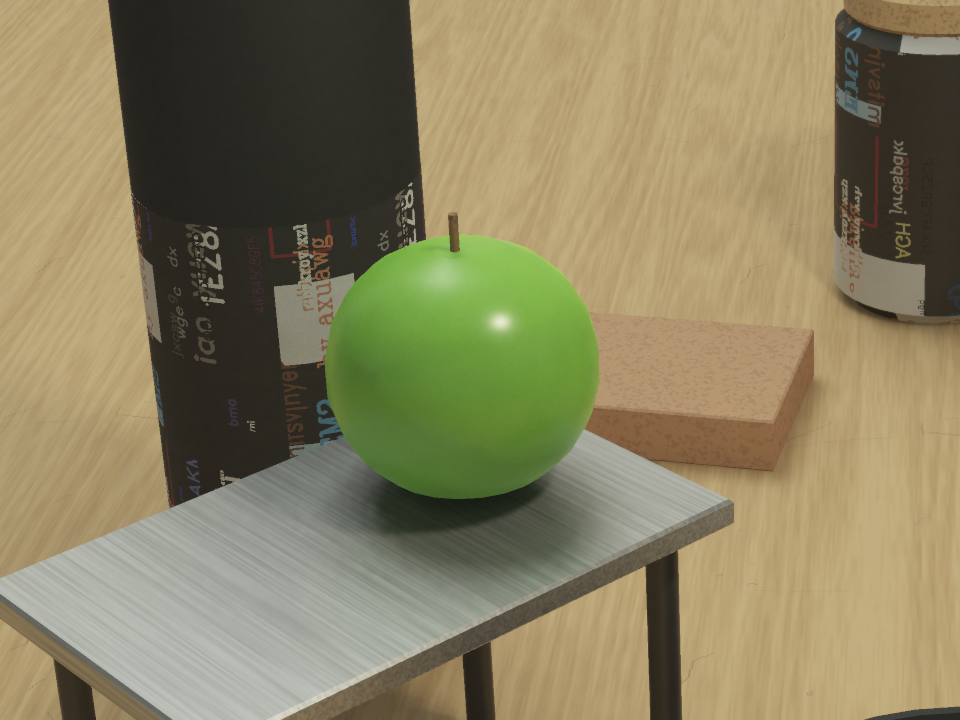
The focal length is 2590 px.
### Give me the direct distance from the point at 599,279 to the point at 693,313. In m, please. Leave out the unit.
0.053

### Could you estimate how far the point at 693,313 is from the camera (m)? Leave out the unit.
1.047

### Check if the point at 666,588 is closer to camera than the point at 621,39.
Yep.

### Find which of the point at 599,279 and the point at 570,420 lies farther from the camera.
point at 599,279

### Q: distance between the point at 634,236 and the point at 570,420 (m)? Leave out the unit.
0.466

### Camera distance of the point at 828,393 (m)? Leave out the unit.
0.976

